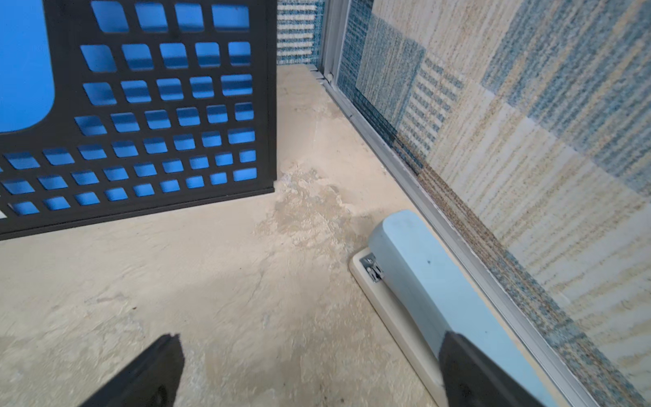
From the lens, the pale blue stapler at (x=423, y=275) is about 0.188 metres away.
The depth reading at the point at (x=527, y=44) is 0.232 metres.
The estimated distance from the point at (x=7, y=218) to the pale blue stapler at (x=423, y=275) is 0.322 metres.
